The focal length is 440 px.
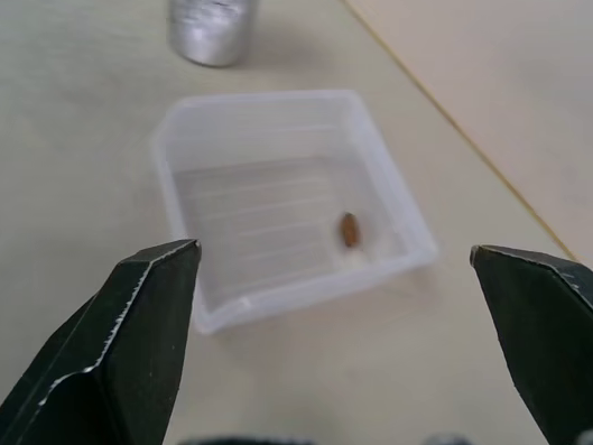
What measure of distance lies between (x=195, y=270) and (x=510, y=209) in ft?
0.825

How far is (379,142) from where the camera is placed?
276mm

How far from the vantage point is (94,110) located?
9.33 inches

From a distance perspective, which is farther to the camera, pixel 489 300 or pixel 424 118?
pixel 424 118

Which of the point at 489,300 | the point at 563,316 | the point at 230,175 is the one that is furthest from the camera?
the point at 230,175

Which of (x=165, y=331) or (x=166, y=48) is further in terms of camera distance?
(x=166, y=48)

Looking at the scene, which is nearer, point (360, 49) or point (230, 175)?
point (230, 175)

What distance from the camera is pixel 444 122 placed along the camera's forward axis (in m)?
0.319

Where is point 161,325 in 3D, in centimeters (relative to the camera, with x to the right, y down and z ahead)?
(-2.3, 1.8, 7.6)

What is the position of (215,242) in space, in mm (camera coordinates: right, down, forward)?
(-39, 10, 217)

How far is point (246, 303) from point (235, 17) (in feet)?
0.551

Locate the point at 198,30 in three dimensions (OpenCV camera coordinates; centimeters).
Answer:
(-5.8, -11.4, 26.0)

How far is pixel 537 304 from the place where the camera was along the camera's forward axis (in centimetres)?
7.7

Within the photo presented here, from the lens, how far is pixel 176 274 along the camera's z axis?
3.41 inches

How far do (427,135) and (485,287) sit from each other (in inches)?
8.92

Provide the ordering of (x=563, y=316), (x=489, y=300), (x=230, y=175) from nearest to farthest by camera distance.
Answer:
(x=563, y=316), (x=489, y=300), (x=230, y=175)

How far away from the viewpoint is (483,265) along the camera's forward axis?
9.7cm

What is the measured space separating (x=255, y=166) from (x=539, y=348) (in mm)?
192

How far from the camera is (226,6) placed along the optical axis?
0.249 m

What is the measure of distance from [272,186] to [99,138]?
0.308 ft

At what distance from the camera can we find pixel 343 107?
10.81 inches

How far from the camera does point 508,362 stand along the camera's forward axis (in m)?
0.089
